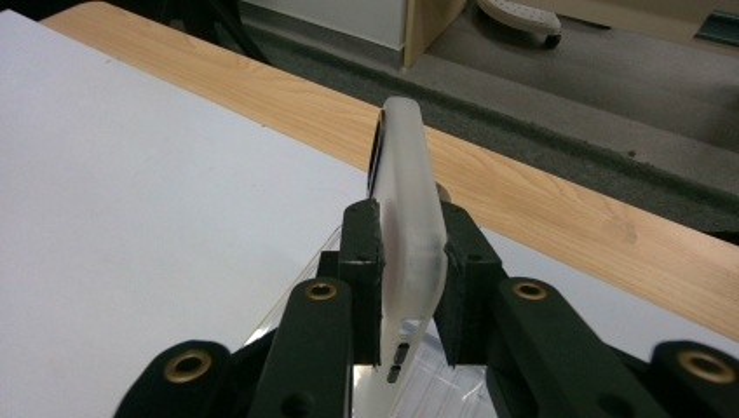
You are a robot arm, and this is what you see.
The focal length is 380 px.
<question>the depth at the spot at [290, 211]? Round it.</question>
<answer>approx. 27 centimetres</answer>
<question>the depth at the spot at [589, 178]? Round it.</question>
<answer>approx. 116 centimetres</answer>
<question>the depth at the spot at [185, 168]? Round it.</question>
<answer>approx. 30 centimetres</answer>
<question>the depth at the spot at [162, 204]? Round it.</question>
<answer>approx. 28 centimetres</answer>
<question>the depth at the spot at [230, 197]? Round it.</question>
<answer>approx. 28 centimetres</answer>
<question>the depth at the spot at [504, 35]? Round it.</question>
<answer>approx. 163 centimetres</answer>
